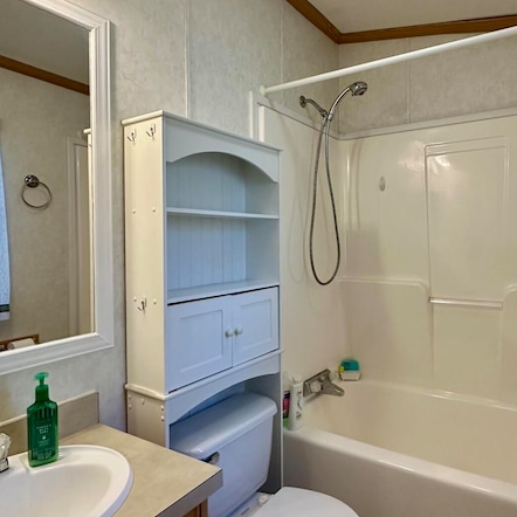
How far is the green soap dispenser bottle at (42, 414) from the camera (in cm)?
99.2
